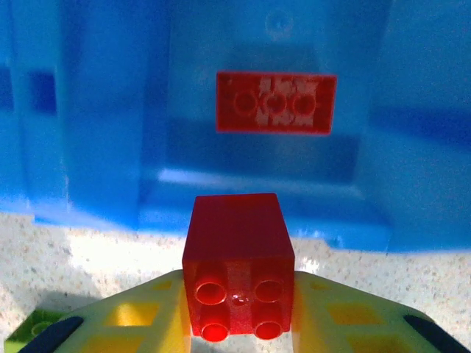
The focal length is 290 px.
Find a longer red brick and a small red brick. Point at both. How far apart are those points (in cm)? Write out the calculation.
Longer red brick: at (276, 103), depth ~ 15.7 cm
Small red brick: at (237, 272), depth ~ 8.0 cm
Offset in the image plane ~ 7.1 cm
Depth offset = 15.7 - 8.0 = 7.7 cm
Distance = sqrt(offset in the image plane**2 + depth offset**2) = sqrt(7.1**2 + 7.7**2) = 10.5 cm
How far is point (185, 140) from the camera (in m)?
0.185
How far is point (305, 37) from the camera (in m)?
0.168
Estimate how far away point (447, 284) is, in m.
0.218
